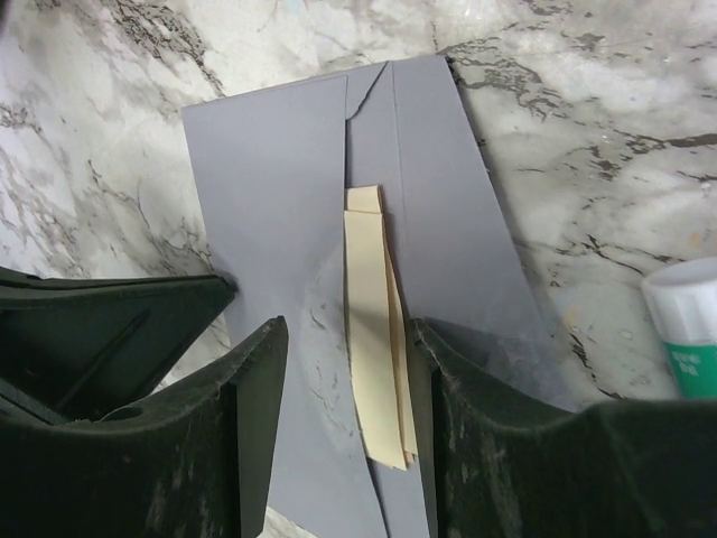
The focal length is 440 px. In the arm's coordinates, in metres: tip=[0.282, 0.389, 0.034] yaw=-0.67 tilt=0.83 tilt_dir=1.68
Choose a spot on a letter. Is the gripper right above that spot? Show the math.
Letter: pixel (370, 337)
Going straight down, the gripper lands at: (368, 316)
Error right in the picture ~ 0.000 m
Error up in the picture ~ -0.009 m
Picture right, in the arm's axes = (cos(yaw), sin(yaw)) = (cos(-0.67), sin(-0.67)) = (0.784, -0.621)
Picture up, in the arm's axes = (-sin(yaw), cos(yaw)) = (0.621, 0.784)
Move = error right * picture right + error up * picture up = 0.000 * (0.784, -0.621) + (-0.009) * (0.621, 0.784) = (-0.006, -0.007) m
New position = tip + move = (0.282, 0.389) + (-0.006, -0.007) = (0.276, 0.382) m
Length of the move = sqrt((-0.006)**2 + (-0.007)**2) = 0.009 m
Lined up (within 0.02 m)? 0.009 < 0.02, so yes
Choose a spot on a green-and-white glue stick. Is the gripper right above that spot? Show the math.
Green-and-white glue stick: pixel (689, 325)
Going straight down, the gripper lands at: (368, 316)
Error right in the picture ~ 0.091 m
Error up in the picture ~ 0.026 m, after correcting for the viewing angle (in raw pixels, the point is below the landing spot)
Picture right, in the arm's axes = (cos(yaw), sin(yaw)) = (cos(-0.67), sin(-0.67)) = (0.784, -0.621)
Picture up, in the arm's axes = (-sin(yaw), cos(yaw)) = (0.621, 0.784)
Move = error right * picture right + error up * picture up = 0.091 * (0.784, -0.621) + 0.026 * (0.621, 0.784) = (0.087, -0.036) m
New position = tip + move = (0.282, 0.389) + (0.087, -0.036) = (0.369, 0.353) m
Length of the move = sqrt(0.087**2 + (-0.036)**2) = 0.094 m
Lined up (within 0.02 m)? 0.094 >= 0.02, so no
